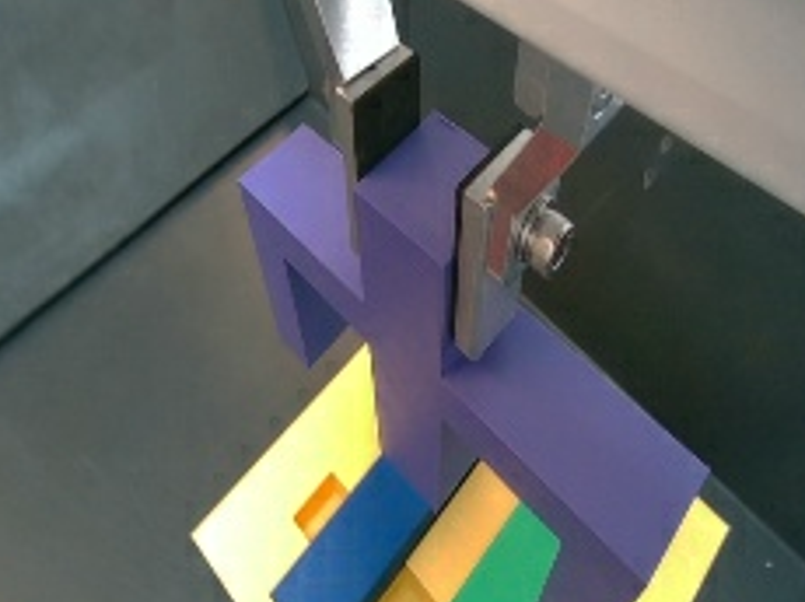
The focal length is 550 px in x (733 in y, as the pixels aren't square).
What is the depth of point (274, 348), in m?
0.44
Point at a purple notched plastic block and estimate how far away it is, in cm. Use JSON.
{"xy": [617, 488], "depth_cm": 13.5}
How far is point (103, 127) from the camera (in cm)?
45.4
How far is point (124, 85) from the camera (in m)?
0.46
